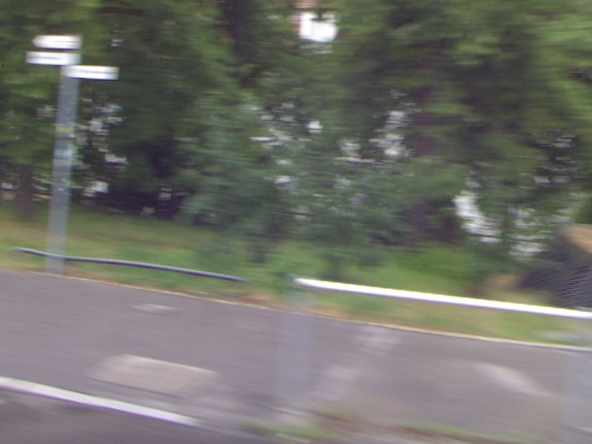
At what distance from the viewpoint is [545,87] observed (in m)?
11.1

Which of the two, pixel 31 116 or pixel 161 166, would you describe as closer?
pixel 31 116

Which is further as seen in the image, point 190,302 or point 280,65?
point 280,65

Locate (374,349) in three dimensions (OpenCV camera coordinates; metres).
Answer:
(0.81, 1.26, 7.67)

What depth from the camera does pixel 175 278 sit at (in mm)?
9987

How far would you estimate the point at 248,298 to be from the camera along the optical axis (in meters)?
9.53

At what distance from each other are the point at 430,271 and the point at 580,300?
2340mm

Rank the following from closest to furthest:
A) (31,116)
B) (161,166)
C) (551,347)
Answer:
1. (551,347)
2. (31,116)
3. (161,166)

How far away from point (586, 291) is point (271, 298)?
5.24m

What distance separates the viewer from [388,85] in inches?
585

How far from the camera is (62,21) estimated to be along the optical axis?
12.3 meters

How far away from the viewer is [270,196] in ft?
35.3

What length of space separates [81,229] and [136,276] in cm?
621

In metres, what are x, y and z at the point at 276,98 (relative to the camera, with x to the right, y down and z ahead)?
(-0.46, -3.00, 19.10)

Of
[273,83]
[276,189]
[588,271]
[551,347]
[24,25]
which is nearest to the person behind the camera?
[551,347]

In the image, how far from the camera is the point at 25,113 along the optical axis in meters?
13.4

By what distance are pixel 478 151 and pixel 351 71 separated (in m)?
2.41

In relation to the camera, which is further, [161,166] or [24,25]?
[161,166]

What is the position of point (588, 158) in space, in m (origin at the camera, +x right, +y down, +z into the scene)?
(6.87, -1.42, 17.39)

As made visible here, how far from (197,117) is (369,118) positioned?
15.1 ft

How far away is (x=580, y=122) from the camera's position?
35.1ft

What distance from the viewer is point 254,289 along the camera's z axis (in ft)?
31.8

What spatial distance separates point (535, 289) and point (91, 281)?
709 centimetres
